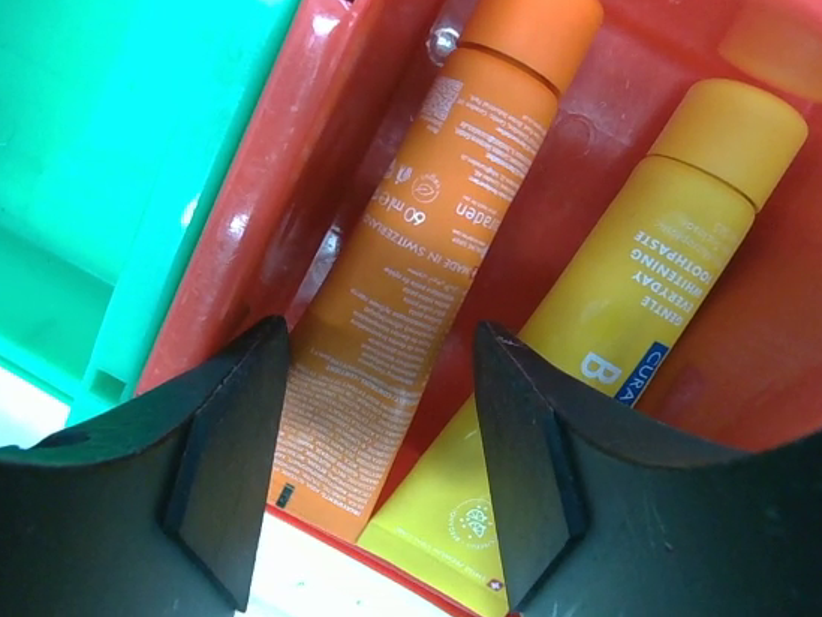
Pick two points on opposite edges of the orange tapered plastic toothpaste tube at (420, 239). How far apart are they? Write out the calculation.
Actual size ≈ 2.9 cm
Edge pixels: (364, 213), (476, 266)
Size in the image = √((476 - 364)² + (266 - 213)²) = 124 px
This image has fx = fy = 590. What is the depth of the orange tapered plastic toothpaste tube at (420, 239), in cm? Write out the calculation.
Distance = focal length · actual size / size in the image = 590 · 2.9 / 124 = 13.8 cm
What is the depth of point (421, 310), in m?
0.136
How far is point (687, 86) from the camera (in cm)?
14.9
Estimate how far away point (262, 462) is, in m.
0.114
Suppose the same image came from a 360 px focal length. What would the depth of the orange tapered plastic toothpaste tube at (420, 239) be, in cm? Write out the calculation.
Distance = focal length · actual size / size in the image = 360 · 2.9 / 124 = 8.4 cm
